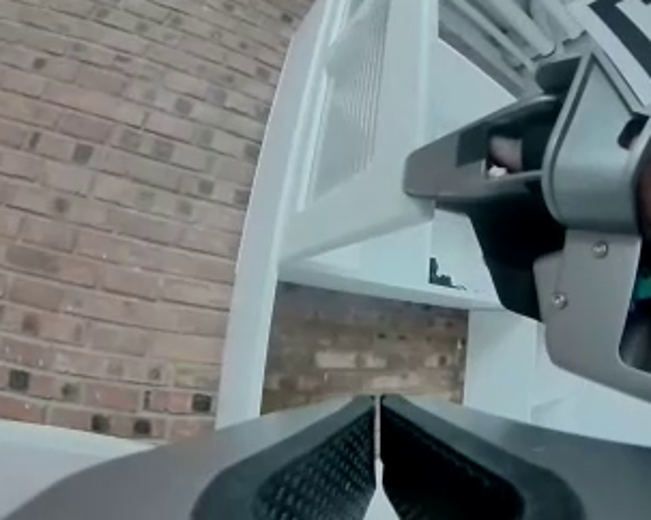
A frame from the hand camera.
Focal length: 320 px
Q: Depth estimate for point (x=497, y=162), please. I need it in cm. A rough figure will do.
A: Its depth is about 12 centimetres.
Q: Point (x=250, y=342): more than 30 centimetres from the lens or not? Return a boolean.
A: true
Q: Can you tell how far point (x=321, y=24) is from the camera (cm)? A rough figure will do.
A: I'd estimate 52 centimetres.
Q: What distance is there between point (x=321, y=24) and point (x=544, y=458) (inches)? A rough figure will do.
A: Around 27 inches.
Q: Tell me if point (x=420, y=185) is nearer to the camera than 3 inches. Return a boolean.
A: false
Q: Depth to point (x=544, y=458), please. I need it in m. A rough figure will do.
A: Point (x=544, y=458) sits about 0.06 metres away.
